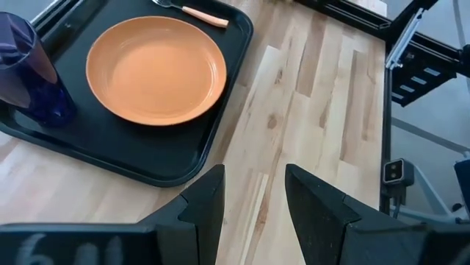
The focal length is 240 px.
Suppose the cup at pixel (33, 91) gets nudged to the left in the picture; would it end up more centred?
no

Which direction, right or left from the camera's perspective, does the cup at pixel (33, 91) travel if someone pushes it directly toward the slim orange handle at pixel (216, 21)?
right

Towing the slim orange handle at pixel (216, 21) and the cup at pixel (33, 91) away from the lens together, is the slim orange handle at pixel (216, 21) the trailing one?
no

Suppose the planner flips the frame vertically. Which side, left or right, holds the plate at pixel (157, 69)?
left

